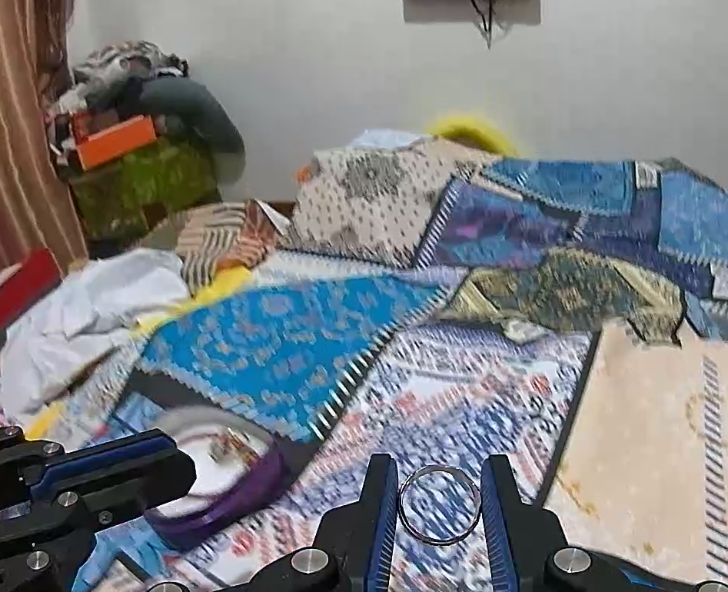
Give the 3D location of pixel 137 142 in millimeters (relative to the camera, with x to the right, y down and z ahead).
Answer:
(-783, -538, 1444)

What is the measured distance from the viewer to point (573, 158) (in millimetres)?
1359

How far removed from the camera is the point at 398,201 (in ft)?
2.240

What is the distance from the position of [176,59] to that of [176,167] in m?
0.435

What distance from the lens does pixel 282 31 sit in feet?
4.882

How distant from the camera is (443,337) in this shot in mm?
385

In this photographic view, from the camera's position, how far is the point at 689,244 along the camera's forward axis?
561 millimetres

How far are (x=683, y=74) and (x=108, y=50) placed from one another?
1968 millimetres

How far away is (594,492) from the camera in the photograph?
212 mm

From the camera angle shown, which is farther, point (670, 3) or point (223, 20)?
point (223, 20)

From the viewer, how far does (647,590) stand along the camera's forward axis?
0.059 metres

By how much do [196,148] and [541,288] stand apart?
161.5 centimetres

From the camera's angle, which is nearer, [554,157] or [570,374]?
[570,374]

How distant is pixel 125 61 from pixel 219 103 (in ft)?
1.425

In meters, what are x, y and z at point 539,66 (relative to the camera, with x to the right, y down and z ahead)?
(0.498, -0.712, 1.251)

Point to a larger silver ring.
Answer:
(437, 517)

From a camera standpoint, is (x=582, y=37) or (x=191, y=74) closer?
(x=582, y=37)

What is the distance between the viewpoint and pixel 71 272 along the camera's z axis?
0.946 m
